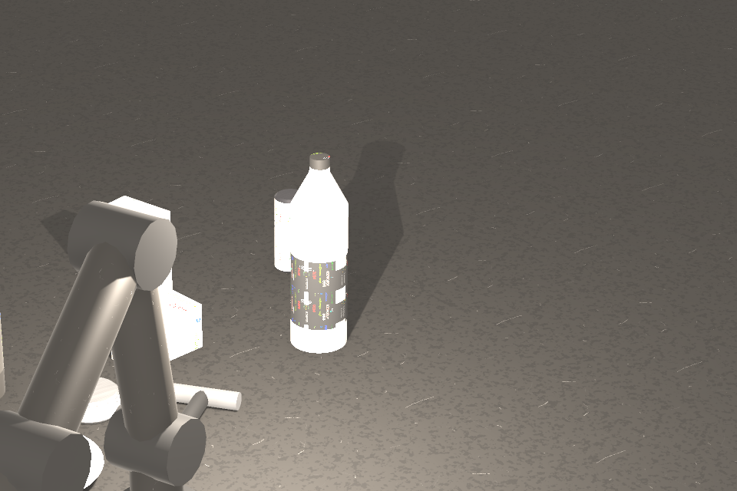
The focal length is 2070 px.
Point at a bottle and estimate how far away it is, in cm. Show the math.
Pixel: (318, 261)
Edges: (319, 153), (319, 352)
Size in pixels = 352 - 153 = 199 px
Physical size ≈ 31.8 cm
Distance = focal length × physical size / size in pixels = 2070 × 31.8 / 199 = 330.8 cm
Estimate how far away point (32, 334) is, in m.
3.23
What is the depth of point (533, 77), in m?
4.29
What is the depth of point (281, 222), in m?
3.40
